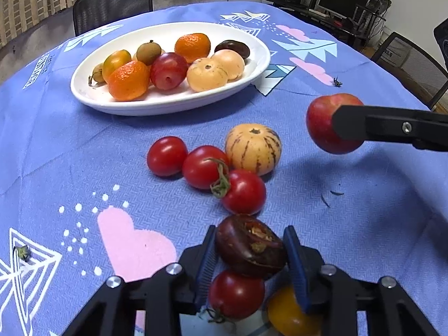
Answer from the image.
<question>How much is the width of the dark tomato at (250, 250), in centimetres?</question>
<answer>My estimate is 3.9 cm.</answer>
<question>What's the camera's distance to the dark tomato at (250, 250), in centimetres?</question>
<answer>The camera is 9.3 cm from the dark tomato at (250, 250).</answer>
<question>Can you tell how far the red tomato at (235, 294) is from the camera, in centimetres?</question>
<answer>9.1 cm or so.</answer>
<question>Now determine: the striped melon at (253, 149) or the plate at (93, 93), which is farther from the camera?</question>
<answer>I think the plate.</answer>
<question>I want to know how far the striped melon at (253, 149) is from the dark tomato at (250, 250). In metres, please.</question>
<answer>I'd say 0.067 m.</answer>
